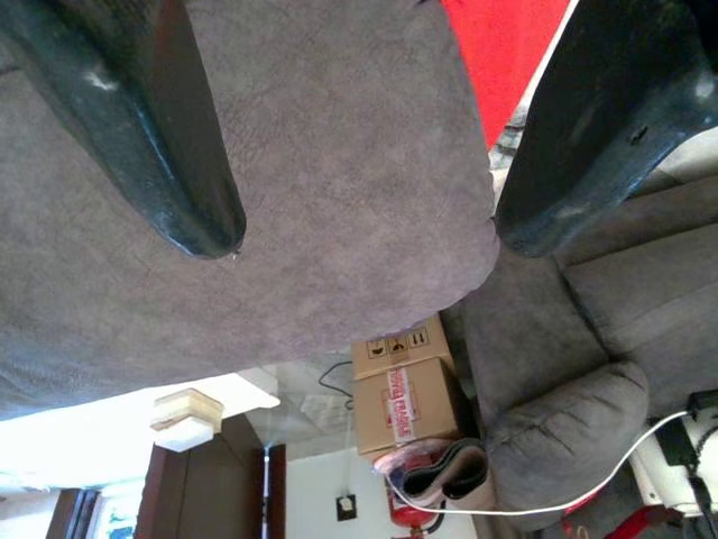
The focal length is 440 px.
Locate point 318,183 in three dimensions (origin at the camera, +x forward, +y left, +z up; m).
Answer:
(0.262, 0.026, 0.049)

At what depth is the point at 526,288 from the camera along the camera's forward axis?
0.899m

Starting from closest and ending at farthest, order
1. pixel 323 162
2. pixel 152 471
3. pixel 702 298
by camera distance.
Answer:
pixel 323 162, pixel 702 298, pixel 152 471

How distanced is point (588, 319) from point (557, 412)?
0.213 metres

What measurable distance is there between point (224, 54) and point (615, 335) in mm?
805

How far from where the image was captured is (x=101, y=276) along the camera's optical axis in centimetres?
29.3

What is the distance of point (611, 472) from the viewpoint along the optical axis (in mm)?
820

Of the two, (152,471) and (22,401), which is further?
(152,471)

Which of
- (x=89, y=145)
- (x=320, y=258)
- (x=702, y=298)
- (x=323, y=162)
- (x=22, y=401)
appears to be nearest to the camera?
(x=89, y=145)

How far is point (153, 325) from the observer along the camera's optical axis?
317mm

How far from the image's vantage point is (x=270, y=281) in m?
0.297

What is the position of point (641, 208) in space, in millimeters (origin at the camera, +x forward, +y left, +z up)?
(936, -595, 126)

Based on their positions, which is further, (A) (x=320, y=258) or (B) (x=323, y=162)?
(A) (x=320, y=258)

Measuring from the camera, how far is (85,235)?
28.1 centimetres

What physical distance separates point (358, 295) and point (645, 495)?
988 mm

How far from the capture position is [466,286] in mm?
352

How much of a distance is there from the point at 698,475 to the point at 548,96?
3.746 feet

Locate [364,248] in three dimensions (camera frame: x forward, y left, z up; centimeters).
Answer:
(28.8, -0.1, 1.2)

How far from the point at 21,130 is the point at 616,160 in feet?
1.101

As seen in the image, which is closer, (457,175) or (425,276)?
(457,175)

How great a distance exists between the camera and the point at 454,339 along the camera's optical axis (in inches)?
43.84

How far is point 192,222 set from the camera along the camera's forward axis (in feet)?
0.251

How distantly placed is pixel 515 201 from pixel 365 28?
0.195 metres
